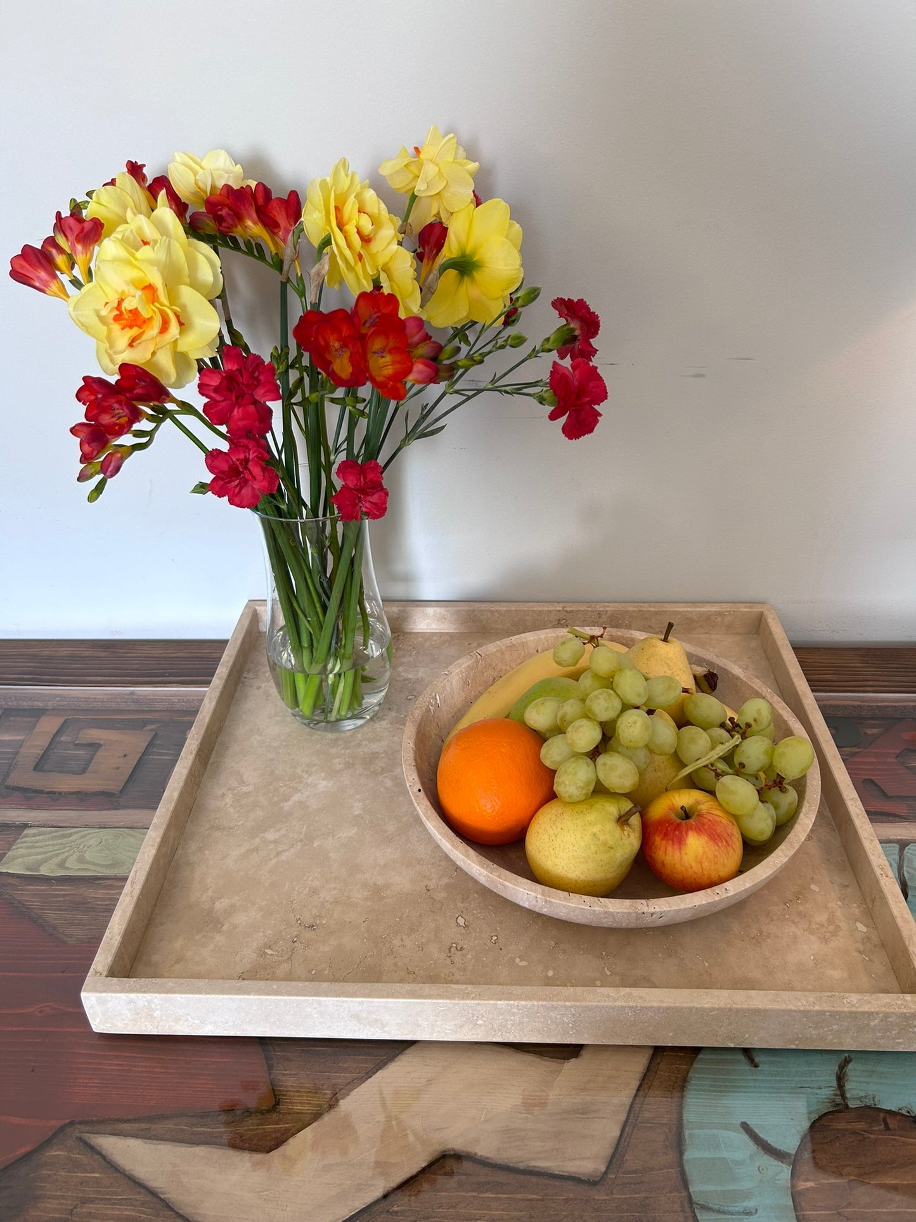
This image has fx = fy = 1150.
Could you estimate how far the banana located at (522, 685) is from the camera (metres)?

0.894 m

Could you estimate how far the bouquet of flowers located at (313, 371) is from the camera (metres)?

0.832 m

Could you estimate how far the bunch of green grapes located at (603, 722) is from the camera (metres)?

0.790 m

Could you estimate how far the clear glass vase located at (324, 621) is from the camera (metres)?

0.885 m

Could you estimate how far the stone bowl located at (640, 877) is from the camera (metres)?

0.814 m

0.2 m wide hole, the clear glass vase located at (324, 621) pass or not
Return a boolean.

true

